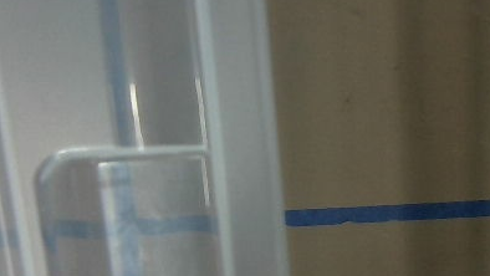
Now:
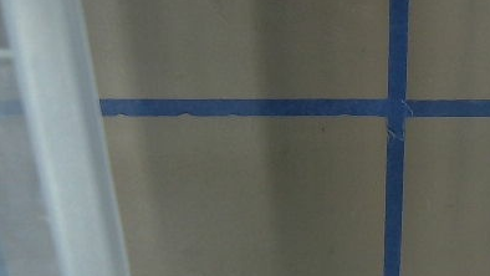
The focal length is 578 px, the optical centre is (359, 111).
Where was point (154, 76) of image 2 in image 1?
[320, 187]
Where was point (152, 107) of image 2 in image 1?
[316, 217]
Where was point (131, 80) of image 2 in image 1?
[297, 191]
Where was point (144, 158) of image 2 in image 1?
[304, 268]
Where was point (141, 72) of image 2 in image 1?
[308, 184]
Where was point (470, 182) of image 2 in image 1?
out of view
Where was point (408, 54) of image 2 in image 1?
out of view
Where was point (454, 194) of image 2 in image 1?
out of view
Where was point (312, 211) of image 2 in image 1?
out of view
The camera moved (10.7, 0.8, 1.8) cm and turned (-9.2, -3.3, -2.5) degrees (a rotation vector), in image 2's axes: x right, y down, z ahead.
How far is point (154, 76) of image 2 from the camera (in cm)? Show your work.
In image 1: (320, 187)
Lens distortion: small
Without the rotation = (320, 187) rotated by (9.2, 3.3, 2.5) degrees = (352, 93)
Shift in x = 352 - 154 = 198 px
Pixels from centre = 352 - 359 = -7 px
Depth = (focal length · move right - pixels from centre · move ahead) / shift = (578 · 10.7 - (-7) · 1.8) / 198 = (6184.6 - (-12.6)) / 198 = 6197.2 / 198 = 31.3 cm
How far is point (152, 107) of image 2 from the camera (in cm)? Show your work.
In image 1: (316, 217)
Lens distortion: small
Without the rotation = (316, 217) rotated by (9.2, 3.3, 2.5) degrees = (347, 122)
Shift in x = 347 - 152 = 195 px
Pixels from centre = 347 - 359 = -12 px
Depth = (focal length · move right - pixels from centre · move ahead) / shift = (578 · 10.7 - (-12) · 1.8) / 195 = (6184.6 - (-21.6)) / 195 = 6206.2 / 195 = 31.8 cm
